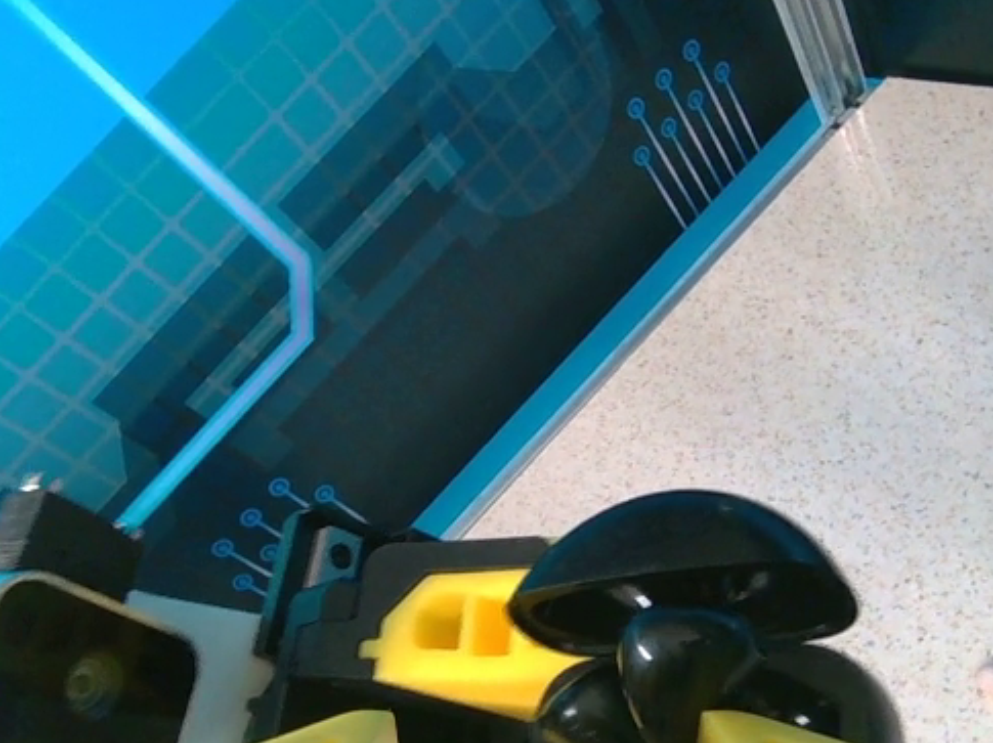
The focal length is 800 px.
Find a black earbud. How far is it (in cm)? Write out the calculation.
Position in the image: (684, 668)
Endpoints: (639, 728), (713, 613)
Size in pixels = sqrt((713 - 639)**2 + (728 - 613)**2) = 137 px
Actual size ~ 1.7 cm
Depth = focal length * actual size / size in pixels = 800 * 1.7 / 137 = 9.9 cm
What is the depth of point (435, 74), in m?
0.621
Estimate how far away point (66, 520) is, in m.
0.128
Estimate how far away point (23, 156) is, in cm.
51.3
